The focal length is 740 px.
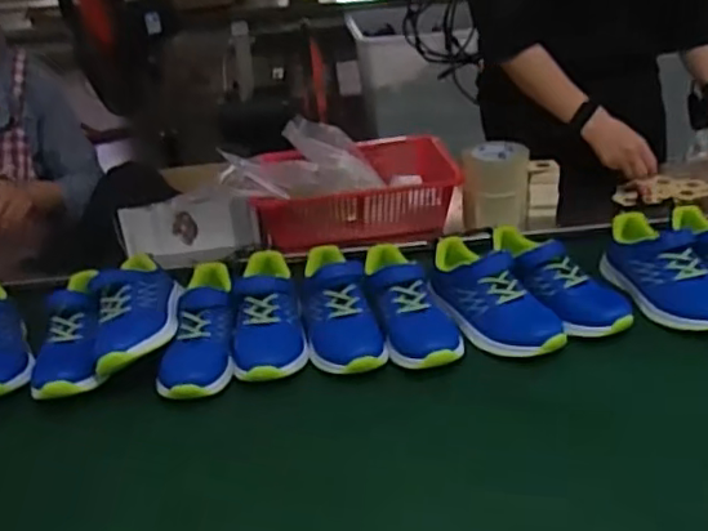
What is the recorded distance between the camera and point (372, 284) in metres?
0.958

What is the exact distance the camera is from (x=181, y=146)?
2.369 m

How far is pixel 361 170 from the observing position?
1.246 metres

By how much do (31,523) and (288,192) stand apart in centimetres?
66.1

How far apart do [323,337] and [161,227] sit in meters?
0.395

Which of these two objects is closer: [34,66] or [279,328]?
[279,328]

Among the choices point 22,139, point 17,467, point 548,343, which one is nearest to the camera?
point 17,467

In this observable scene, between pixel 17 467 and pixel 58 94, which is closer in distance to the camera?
pixel 17 467

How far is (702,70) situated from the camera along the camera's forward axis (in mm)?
1327

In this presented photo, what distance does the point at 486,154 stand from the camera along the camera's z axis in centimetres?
123.6

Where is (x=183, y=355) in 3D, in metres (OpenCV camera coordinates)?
(-0.206, 0.108, 0.894)

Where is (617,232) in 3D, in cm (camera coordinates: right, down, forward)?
(37.7, -4.7, 105.9)

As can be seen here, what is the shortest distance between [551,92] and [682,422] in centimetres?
65.6

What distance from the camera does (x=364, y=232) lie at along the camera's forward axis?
3.898 feet

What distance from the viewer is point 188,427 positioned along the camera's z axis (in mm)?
861

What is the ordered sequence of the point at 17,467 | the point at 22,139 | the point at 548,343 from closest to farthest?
the point at 17,467 → the point at 548,343 → the point at 22,139

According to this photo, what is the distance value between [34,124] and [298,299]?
721 mm

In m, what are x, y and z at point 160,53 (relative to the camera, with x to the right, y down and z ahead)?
(-0.580, -0.635, 2.215)

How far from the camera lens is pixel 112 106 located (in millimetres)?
2341

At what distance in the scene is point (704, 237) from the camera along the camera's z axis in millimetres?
1007

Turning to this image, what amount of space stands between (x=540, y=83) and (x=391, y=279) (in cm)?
52.8

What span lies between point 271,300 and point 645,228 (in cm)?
54.0

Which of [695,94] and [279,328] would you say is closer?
[279,328]
